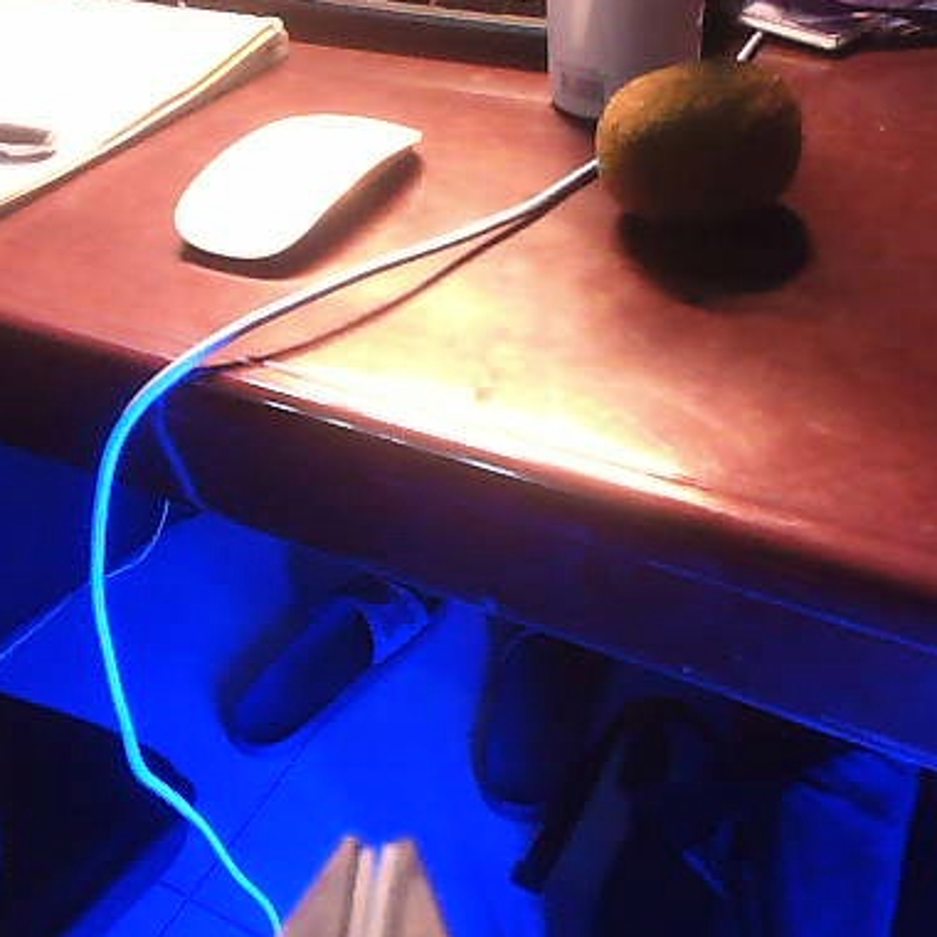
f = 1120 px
(1) Should the kiwi near x=699, y=136 go left or right if it is to be horizontally centred in this photo?
Solution: left
(2) Please state how far the kiwi near x=699, y=136 has to travel left/right, up/down and forward/back, in directions relative to the camera, to get to the white mouse near x=272, y=186.
Solution: 14.9 centimetres left / 0.6 centimetres down / 5.1 centimetres forward
